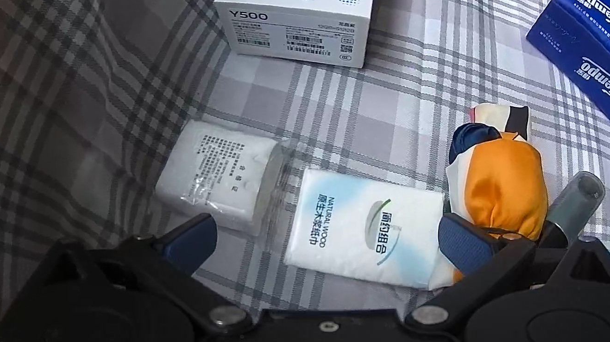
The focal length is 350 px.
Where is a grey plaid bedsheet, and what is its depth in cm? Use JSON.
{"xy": [90, 13], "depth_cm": 13.2}
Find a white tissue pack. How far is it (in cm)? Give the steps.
Position in the image: (363, 230)
Edges: (365, 280), (383, 182)
Apparent size = sqrt((383 - 365)**2 + (280 - 182)**2) = 100 px
Physical size ~ 4.9 cm
Distance from the camera = focal length * physical size / apparent size = 350 * 4.9 / 100 = 17.2 cm
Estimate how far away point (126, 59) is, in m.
0.166
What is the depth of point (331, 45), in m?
0.209
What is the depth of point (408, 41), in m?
0.240
